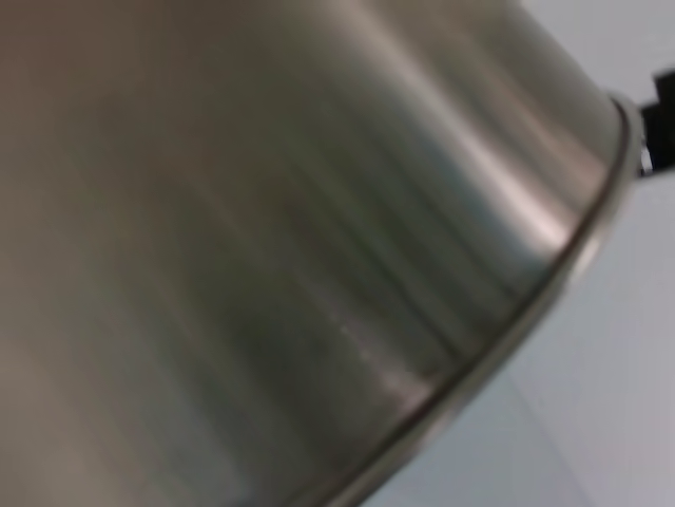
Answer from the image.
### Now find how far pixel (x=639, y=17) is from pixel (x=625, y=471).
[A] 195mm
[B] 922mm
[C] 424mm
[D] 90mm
[C] 424mm

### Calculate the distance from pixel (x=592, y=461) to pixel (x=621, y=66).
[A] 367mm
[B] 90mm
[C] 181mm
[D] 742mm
[A] 367mm

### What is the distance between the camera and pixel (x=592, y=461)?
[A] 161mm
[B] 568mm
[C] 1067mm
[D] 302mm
[B] 568mm

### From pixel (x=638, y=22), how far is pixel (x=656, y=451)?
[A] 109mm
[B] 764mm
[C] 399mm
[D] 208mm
[C] 399mm

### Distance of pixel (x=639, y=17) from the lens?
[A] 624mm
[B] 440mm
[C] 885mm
[A] 624mm

